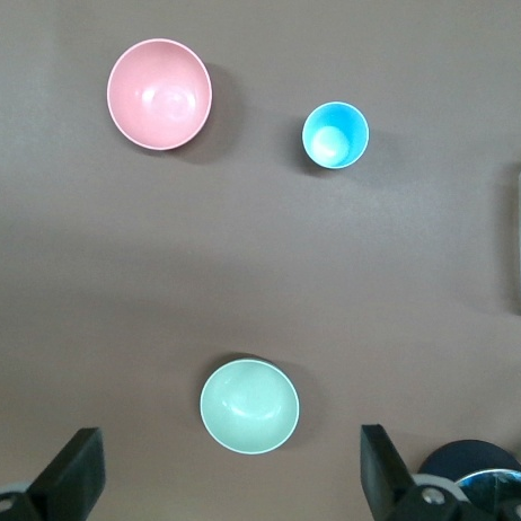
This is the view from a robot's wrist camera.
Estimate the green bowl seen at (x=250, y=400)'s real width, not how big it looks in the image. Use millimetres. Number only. 135
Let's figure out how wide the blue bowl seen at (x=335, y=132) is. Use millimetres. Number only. 84
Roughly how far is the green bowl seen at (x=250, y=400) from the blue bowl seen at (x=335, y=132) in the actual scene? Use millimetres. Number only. 391
